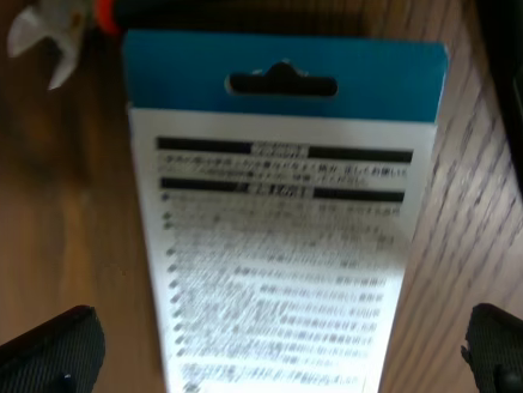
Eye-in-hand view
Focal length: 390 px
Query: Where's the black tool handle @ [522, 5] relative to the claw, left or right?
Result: right
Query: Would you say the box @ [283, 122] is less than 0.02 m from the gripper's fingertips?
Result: no
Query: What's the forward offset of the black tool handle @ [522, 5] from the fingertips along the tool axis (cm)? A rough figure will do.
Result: 3 cm
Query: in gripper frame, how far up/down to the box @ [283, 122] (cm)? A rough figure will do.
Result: up by 5 cm
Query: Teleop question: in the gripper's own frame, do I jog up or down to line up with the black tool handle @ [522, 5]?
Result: up
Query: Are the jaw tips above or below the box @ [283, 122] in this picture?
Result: below
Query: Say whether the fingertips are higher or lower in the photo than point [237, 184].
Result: lower
